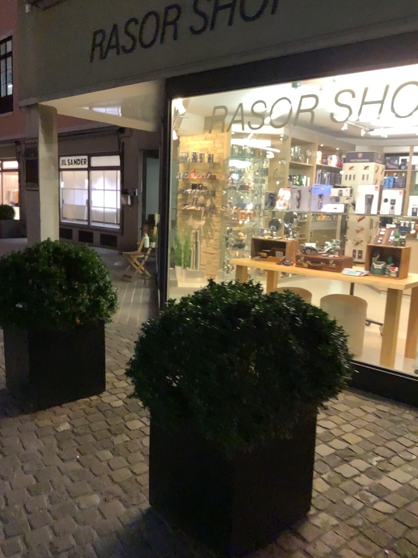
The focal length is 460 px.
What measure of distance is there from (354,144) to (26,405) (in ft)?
12.3

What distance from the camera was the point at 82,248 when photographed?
9.95 feet

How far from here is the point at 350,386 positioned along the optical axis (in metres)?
3.21

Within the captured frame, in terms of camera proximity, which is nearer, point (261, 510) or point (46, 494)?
point (261, 510)

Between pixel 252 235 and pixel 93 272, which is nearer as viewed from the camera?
pixel 93 272

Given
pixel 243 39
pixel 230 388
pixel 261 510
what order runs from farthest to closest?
pixel 243 39, pixel 261 510, pixel 230 388

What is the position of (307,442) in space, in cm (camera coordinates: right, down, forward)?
(40, 68, 186)

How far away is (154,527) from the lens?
1853 mm

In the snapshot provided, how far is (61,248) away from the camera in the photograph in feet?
9.71

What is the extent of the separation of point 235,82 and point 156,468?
9.90 feet

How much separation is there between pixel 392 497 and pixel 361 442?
1.53 ft

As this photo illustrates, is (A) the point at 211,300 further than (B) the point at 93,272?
No

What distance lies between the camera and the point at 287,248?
449cm

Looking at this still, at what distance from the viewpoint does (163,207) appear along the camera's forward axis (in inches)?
177

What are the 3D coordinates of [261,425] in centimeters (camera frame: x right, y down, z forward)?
(17, 49, 148)

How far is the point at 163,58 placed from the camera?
4.24 m

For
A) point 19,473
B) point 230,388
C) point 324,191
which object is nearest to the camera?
point 230,388

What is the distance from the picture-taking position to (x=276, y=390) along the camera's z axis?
148cm

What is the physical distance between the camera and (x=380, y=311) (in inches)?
151

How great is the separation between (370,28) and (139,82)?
7.56 feet

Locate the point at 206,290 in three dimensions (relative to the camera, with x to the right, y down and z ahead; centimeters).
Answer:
(-1, 7, 181)

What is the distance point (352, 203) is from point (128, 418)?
2930mm

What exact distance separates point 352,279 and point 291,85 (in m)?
1.61
